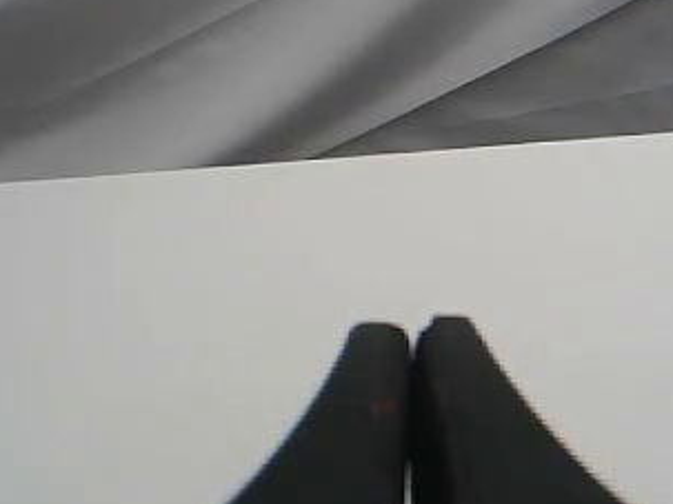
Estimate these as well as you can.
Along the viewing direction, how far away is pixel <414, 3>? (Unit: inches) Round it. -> Maybe 45 in.
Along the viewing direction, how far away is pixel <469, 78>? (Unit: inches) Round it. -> Maybe 47 in.
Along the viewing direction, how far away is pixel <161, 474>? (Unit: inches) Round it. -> Maybe 17 in.
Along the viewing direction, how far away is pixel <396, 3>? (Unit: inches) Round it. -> Maybe 45 in.
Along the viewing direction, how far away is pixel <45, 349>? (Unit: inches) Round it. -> Maybe 21 in.
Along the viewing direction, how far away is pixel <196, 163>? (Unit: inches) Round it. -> Maybe 49 in.
